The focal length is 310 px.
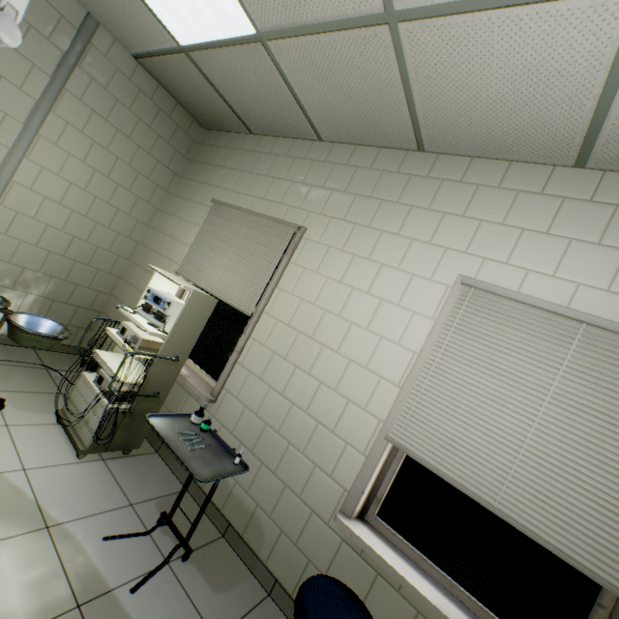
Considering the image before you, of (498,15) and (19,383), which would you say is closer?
(498,15)

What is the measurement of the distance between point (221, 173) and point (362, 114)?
190 centimetres

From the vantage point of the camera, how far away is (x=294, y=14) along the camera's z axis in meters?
1.84

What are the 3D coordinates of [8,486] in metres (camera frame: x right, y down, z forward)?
(-1.81, 1.06, 1.86)

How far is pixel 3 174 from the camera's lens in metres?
2.80

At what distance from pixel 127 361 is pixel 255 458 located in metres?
1.42

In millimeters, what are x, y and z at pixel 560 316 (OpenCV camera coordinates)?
(1377, 40, 1698)

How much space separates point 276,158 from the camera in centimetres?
323

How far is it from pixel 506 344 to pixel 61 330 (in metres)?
3.09

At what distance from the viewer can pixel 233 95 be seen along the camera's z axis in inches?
116

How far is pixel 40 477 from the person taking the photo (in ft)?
6.63

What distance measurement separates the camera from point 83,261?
3566 millimetres

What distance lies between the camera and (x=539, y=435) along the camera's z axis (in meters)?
1.60

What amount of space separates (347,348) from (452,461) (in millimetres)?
938

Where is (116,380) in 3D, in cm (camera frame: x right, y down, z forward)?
(-144, 53, 231)

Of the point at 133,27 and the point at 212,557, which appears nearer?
the point at 212,557

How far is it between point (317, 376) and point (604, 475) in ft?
5.28

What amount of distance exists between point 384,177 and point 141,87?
290cm

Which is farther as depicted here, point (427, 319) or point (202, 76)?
point (202, 76)

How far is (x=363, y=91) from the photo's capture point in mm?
2133

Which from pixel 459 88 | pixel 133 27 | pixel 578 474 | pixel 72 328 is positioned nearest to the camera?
pixel 578 474

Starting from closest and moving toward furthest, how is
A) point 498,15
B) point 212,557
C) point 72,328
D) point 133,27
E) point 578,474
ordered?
point 498,15 < point 578,474 < point 212,557 < point 133,27 < point 72,328

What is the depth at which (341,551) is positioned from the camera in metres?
1.92
